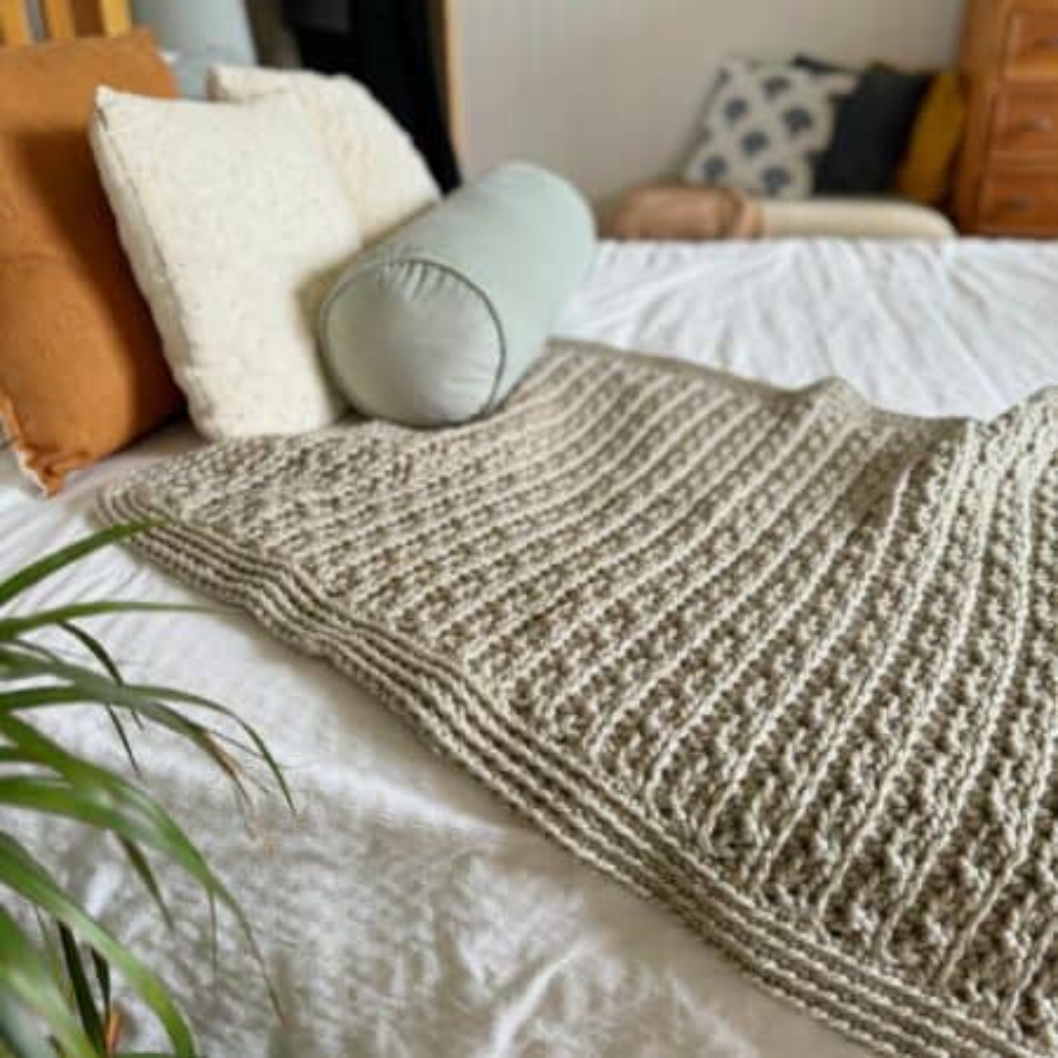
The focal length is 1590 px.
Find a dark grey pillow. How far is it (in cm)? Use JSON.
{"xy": [868, 130], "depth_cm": 379.4}
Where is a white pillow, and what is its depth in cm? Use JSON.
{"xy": [231, 252], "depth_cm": 198.3}
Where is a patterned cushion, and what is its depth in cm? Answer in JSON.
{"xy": [765, 128], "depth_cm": 392.1}
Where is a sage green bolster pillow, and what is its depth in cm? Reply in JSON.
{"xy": [457, 299], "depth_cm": 203.5}
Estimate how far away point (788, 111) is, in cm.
388.0
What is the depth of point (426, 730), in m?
1.585
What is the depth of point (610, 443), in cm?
206.8
